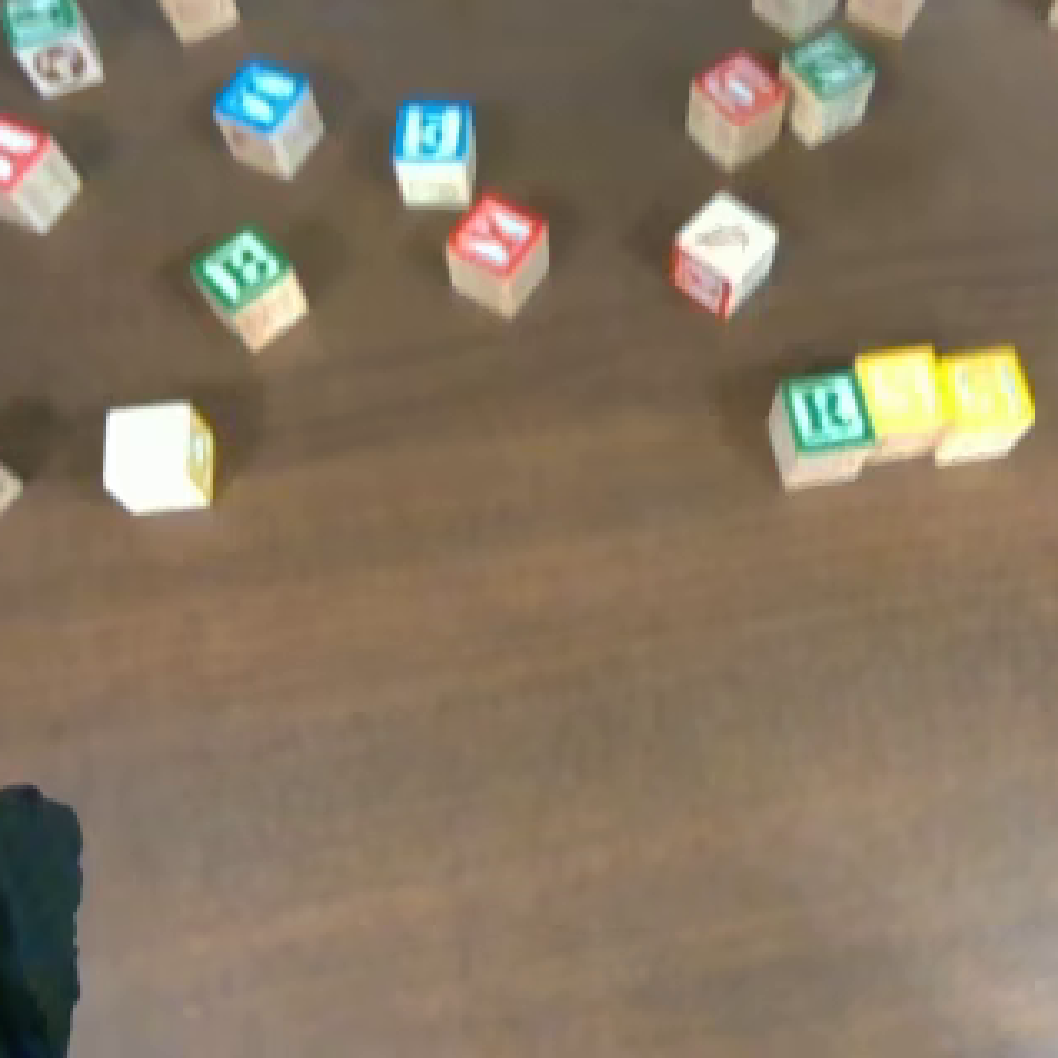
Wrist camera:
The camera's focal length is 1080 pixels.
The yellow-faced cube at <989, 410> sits 40 cm from the camera.
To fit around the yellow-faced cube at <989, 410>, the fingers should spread 3 cm.
